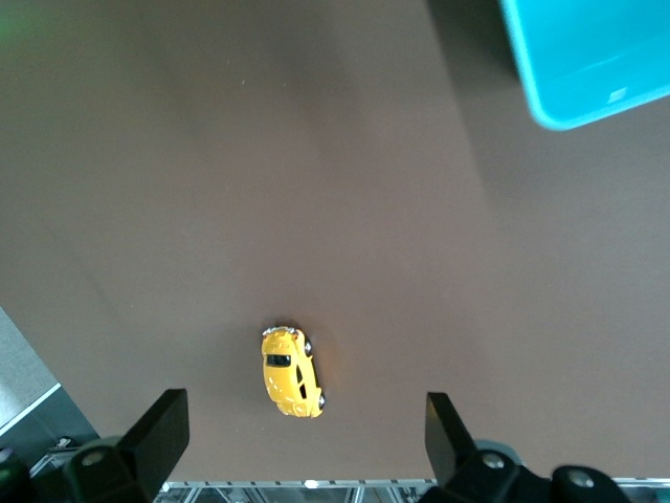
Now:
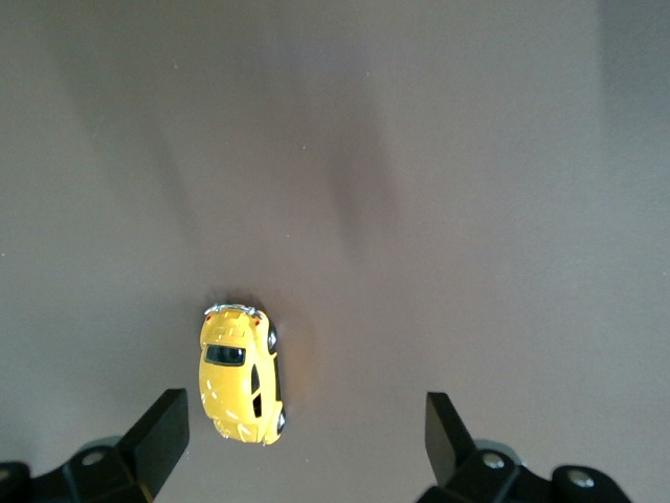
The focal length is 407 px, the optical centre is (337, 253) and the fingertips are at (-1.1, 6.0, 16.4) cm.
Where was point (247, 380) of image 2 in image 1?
[294, 375]
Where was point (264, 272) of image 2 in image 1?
[297, 305]
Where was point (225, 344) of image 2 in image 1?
[277, 353]
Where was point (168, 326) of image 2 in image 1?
[240, 344]
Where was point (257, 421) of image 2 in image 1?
[304, 402]
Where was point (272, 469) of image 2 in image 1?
[320, 435]
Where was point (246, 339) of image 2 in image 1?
[290, 348]
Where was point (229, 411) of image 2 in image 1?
[286, 396]
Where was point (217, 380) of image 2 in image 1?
[275, 377]
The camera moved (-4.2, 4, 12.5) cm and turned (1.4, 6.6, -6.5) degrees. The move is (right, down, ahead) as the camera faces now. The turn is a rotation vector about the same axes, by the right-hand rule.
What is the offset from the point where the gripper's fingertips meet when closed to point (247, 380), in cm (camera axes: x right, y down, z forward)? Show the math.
Same point in image 1: (294, 375)
Lens distortion: small
With the camera's turn undone = (294, 375) rotated by (-1.4, -6.6, 6.5) degrees = (231, 380)
Disparity in x = 231 - 247 = -16 px
Pixels from centre = 231 - 337 = -106 px
Depth = (focal length · move right - pixels from centre · move ahead) / disparity = (407 · (-4.2) - (-106) · 12.5) / (-16) = (-1709.4 - (-1325)) / (-16) = -384.4 / (-16) = 24.0 cm
Right of the camera = (x - centre x) · depth / focal length = (247 - 337) · 24.0 / 407 = -5.3 cm
Down from the camera = (y - centre y) · depth / focal length = (380 - 253) · 24.0 / 407 = 7.5 cm
Offset = (right, down, depth) - fingertips = (-5.3, 7.5, 24.0) - (-1.1, 6.0, 16.4) = (-4.2, 1.5, 7.6) cm
If I closed now, would that point be between the fingertips? no
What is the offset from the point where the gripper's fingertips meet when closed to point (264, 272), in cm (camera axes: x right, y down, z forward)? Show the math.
Same point in image 1: (297, 305)
Lens distortion: small
With the camera's turn undone = (297, 305) rotated by (-1.4, -6.6, 6.5) degrees = (242, 309)
Disparity in y = 309 - 272 = 37 px
Pixels from centre = 309 - 253 = 56 px
Depth = (focal length · move down - pixels from centre · move ahead) / disparity = (407 · 4 - 56 · 12.5) / 37 = (1628 - 700) / 37 = 928 / 37 = 25.1 cm
Right of the camera = (x - centre x) · depth / focal length = (264 - 337) · 25.1 / 407 = -4.5 cm
Down from the camera = (y - centre y) · depth / focal length = (272 - 253) · 25.1 / 407 = 1.2 cm
Offset = (right, down, depth) - fingertips = (-4.5, 1.2, 25.1) - (-1.1, 6.0, 16.4) = (-3.4, -4.8, 8.7) cm
If I closed now, would that point be between the fingertips? no
